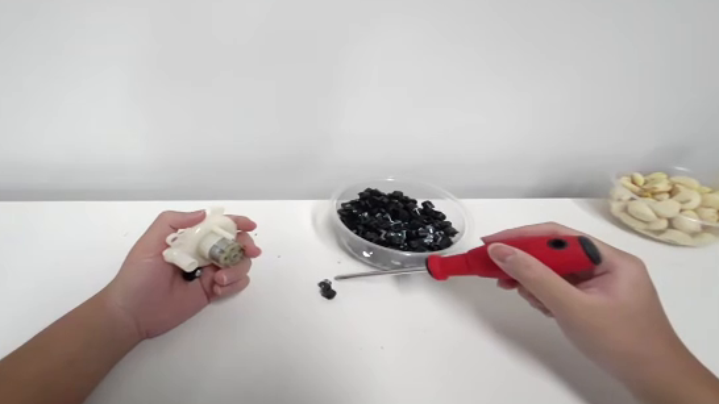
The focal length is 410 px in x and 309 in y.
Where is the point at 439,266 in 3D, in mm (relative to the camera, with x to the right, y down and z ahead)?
(58, 65, 375)

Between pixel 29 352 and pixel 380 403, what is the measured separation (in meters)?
0.25

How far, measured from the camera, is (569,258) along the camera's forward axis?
329 mm

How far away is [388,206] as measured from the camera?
0.48m

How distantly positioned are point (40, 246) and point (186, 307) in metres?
0.22

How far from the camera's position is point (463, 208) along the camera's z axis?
0.47 m

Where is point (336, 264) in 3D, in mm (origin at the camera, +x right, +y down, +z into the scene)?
(-29, 81, 453)

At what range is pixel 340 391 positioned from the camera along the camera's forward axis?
354 millimetres

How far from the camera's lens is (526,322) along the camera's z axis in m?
0.44

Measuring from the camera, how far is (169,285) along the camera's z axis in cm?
34.1

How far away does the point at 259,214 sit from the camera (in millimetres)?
498

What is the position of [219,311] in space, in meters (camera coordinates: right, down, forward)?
(-0.126, 0.127, 0.382)

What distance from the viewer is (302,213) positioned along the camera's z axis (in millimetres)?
507

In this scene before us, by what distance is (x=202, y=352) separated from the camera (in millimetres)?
353
